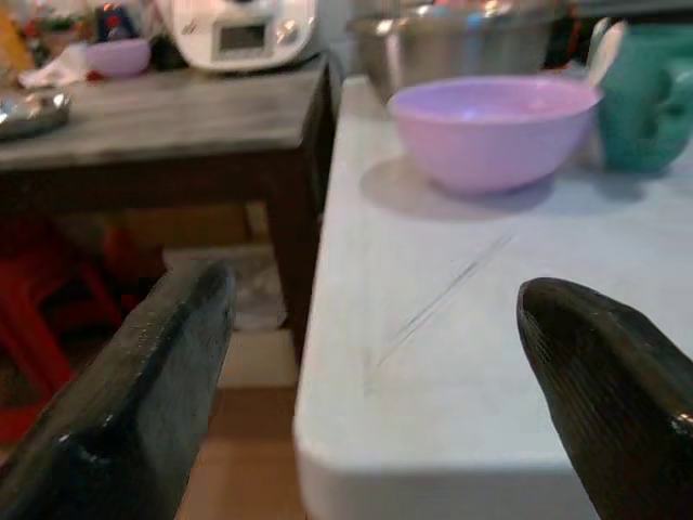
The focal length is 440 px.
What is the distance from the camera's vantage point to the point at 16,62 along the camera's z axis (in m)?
0.931

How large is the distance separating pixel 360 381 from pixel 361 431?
24 mm

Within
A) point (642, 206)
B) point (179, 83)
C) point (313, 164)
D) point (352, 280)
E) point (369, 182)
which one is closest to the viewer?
point (352, 280)

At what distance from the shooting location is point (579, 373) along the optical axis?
76 mm

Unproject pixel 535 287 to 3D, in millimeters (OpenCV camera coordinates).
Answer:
(40, 6, 94)

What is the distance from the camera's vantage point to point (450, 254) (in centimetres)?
25.6

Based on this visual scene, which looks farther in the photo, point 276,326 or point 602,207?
point 276,326

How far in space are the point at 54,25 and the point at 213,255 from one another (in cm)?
59.9

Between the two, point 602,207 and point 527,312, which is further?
point 602,207

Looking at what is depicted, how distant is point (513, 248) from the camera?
0.838 feet

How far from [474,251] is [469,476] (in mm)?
139

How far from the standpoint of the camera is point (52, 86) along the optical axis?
940mm

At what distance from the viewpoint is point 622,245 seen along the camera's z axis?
250mm

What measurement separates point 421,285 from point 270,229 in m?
0.391

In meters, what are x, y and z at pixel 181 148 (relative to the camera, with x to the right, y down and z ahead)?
(-0.195, -0.127, 0.510)

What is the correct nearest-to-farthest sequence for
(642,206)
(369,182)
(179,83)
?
(642,206), (369,182), (179,83)

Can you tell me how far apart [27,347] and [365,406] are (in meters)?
0.973

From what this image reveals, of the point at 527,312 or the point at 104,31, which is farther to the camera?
the point at 104,31

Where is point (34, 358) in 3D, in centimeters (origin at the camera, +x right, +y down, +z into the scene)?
(-64.2, 20.5, 89.0)

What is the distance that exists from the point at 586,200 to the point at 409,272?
148 millimetres

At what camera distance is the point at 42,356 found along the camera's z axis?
2.944ft

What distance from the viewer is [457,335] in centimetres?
19.7

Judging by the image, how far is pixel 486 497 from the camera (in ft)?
0.489
